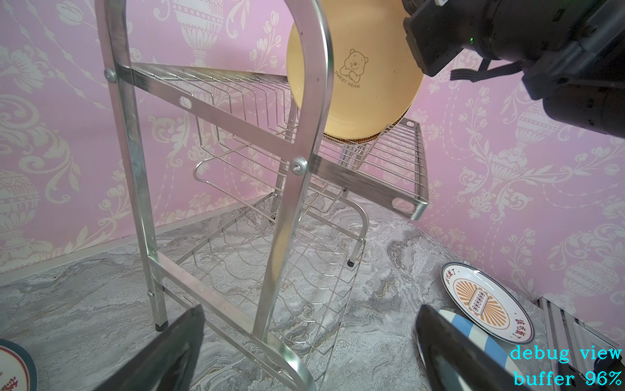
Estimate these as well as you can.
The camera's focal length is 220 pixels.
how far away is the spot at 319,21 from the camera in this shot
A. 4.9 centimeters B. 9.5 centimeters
B. 9.5 centimeters

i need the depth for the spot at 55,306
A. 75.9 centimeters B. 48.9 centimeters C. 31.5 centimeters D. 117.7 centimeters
C. 31.5 centimeters

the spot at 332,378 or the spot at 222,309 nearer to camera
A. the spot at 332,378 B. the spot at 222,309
B. the spot at 222,309

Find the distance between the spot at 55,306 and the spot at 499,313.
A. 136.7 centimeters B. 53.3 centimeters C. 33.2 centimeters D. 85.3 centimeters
D. 85.3 centimeters

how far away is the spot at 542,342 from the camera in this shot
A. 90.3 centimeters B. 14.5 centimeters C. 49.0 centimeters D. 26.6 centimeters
C. 49.0 centimeters

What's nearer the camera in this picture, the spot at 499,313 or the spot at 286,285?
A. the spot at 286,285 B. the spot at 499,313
A. the spot at 286,285

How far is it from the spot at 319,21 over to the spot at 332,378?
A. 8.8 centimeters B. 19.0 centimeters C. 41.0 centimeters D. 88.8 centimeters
C. 41.0 centimeters

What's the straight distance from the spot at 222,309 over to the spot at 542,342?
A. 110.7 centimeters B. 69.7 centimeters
B. 69.7 centimeters

